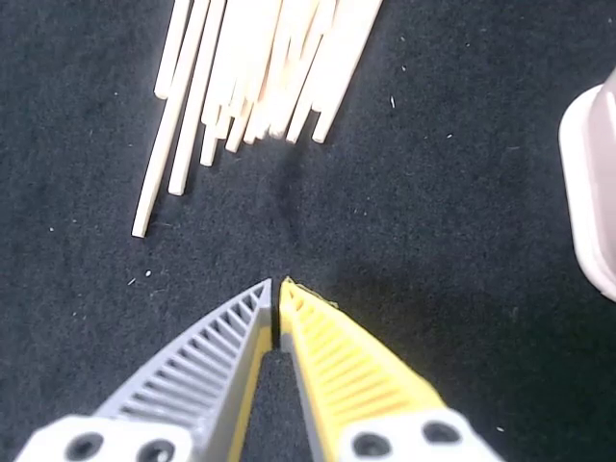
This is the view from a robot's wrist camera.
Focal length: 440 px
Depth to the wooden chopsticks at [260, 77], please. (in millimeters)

165

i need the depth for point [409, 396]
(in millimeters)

87

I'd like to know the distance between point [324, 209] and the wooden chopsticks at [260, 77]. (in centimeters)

5.6

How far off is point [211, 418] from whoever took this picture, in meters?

0.082

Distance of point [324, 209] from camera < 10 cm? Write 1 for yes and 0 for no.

0

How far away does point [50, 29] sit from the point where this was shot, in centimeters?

20.7

